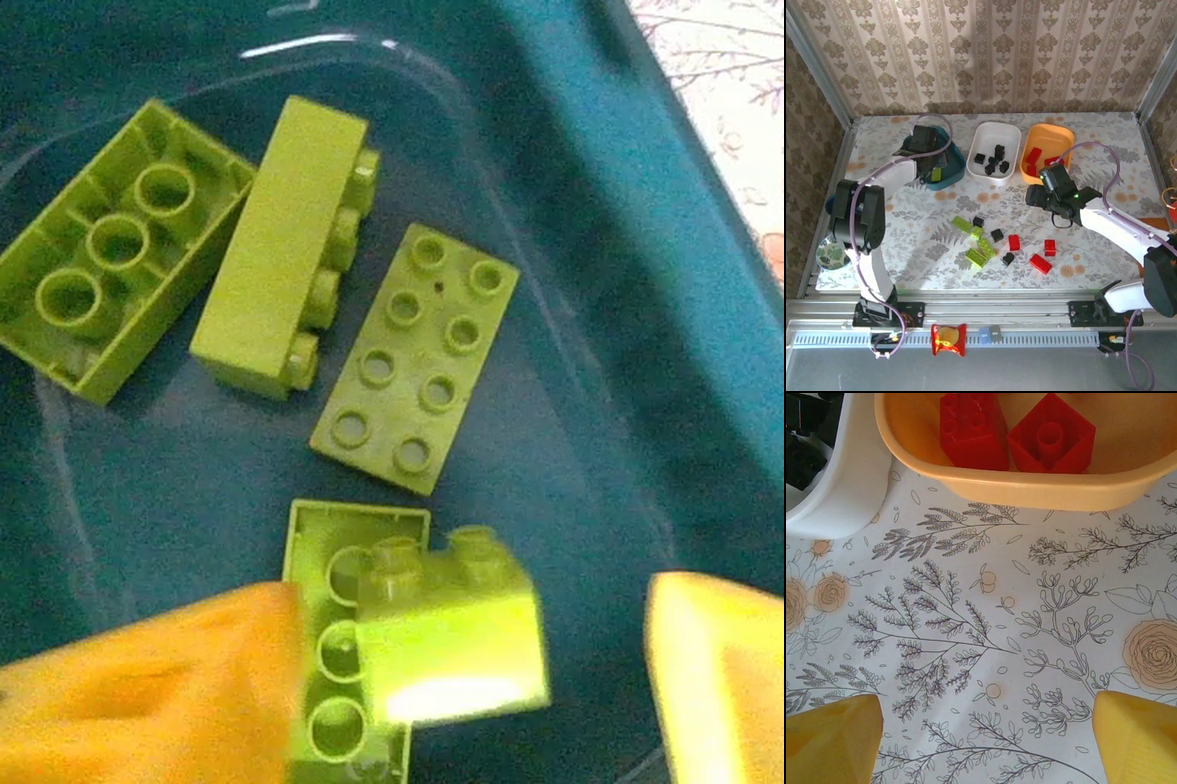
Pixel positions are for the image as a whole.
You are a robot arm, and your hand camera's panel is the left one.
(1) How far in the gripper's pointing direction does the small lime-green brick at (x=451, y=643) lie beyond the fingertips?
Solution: 0.7 centimeters.
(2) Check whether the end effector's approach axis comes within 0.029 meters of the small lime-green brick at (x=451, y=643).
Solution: Yes.
